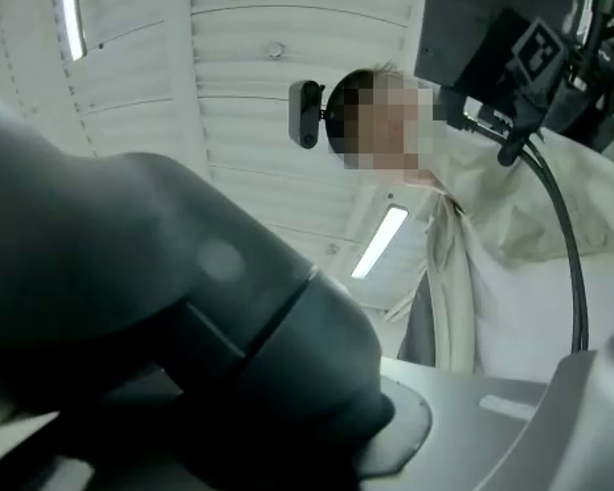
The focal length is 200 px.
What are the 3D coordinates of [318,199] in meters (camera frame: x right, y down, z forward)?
(0.124, -0.502, 2.133)

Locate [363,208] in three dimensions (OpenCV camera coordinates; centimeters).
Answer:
(54.7, -36.0, 190.3)

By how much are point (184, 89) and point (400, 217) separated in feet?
7.121

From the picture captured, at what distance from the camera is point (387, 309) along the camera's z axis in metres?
3.510

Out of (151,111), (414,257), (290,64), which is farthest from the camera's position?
(414,257)

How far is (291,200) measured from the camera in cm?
218.9

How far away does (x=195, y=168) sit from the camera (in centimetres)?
178.0

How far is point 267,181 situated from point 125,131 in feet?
6.048

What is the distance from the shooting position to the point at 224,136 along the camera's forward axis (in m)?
1.696

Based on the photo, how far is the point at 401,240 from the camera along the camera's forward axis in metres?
2.380

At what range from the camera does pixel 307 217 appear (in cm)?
235.0

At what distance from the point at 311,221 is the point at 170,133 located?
6.122ft

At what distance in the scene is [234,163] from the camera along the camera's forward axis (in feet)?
6.276

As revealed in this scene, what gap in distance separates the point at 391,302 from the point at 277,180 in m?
2.864

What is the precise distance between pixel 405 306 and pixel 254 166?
9.420 ft

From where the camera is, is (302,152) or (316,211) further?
(316,211)

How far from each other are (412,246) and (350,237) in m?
0.906

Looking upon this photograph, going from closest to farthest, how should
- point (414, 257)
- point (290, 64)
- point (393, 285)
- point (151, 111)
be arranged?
point (290, 64) < point (151, 111) < point (414, 257) < point (393, 285)

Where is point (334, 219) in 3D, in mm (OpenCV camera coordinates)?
(317, -309, 2310)

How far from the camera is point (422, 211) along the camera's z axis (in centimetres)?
202.9

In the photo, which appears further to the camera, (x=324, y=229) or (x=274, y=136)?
(x=324, y=229)

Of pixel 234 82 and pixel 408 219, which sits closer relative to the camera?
pixel 234 82

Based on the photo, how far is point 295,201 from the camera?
7.222 ft
